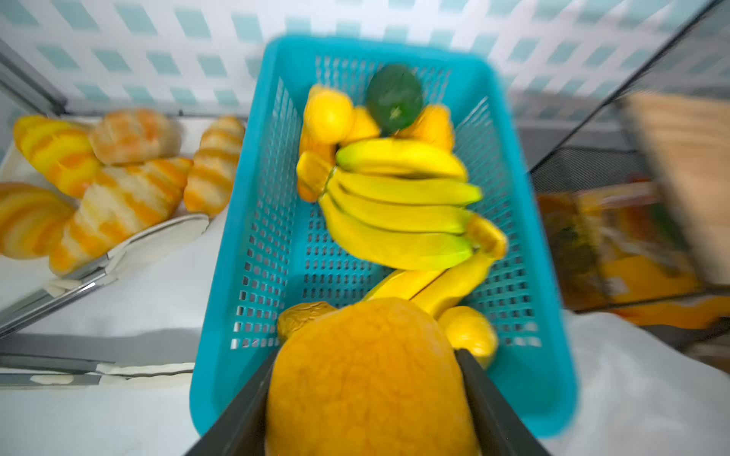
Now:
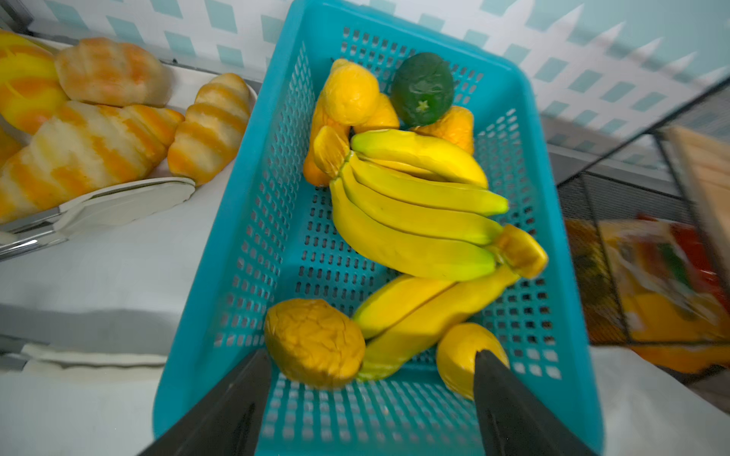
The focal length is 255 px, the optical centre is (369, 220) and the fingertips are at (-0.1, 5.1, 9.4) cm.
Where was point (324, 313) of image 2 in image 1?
[324, 313]
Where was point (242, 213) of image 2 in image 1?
[241, 238]
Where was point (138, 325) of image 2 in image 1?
[178, 340]
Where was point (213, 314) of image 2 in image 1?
[227, 324]
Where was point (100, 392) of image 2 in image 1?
[155, 396]
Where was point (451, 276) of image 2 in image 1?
[435, 266]
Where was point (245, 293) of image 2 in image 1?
[254, 304]
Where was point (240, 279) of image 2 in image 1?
[248, 293]
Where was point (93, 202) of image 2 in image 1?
[132, 246]
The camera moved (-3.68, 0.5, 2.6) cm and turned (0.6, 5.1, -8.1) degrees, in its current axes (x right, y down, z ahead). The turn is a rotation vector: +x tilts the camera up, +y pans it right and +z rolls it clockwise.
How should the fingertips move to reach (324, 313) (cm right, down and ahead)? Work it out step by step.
Same point in image 1: (324, 313)
Lens distortion: small
With the camera's turn undone = (324, 313) rotated by (-0.6, -5.1, 8.1) degrees = (287, 309)
Disparity in x = 287 - 324 = -37 px
Pixels from centre = 287 - 369 = -82 px
Depth = (focal length * move right - pixels from centre * move ahead) / disparity = (255 * (-3.68) - (-82) * 2.6) / (-37) = (-938.4 - (-213.2)) / (-37) = -725.2 / (-37) = 19.6 cm
Right of the camera: about -3.4 cm
Down from the camera: about 6.7 cm
Offset = (right, down, depth) - fingertips = (-3.4, 6.7, 19.6) - (-0.1, 5.1, 9.4) = (-3.3, 1.6, 10.2) cm
Is that point where the fingertips would close? no
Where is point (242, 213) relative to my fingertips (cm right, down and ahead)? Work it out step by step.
Same point in image 1: (241, 238)
Lens distortion: small
With the camera's turn undone = (241, 238) rotated by (-0.6, -5.1, 8.1) degrees = (210, 221)
Disparity in x = 210 - 242 = -32 px
Pixels from centre = 210 - 369 = -159 px
Depth = (focal length * move right - pixels from centre * move ahead) / disparity = (255 * (-3.68) - (-159) * 2.6) / (-32) = (-938.4 - (-413.4)) / (-32) = -525 / (-32) = 16.4 cm
Right of the camera = (x - centre x) * depth / focal length = (242 - 369) * 16.4 / 255 = -8.2 cm
Down from the camera = (y - centre y) * depth / focal length = (213 - 220) * 16.4 / 255 = -0.5 cm
Offset = (right, down, depth) - fingertips = (-8.2, -0.5, 16.4) - (-0.1, 5.1, 9.4) = (-8.1, -5.6, 7.0) cm
Is that point where the fingertips would close? no
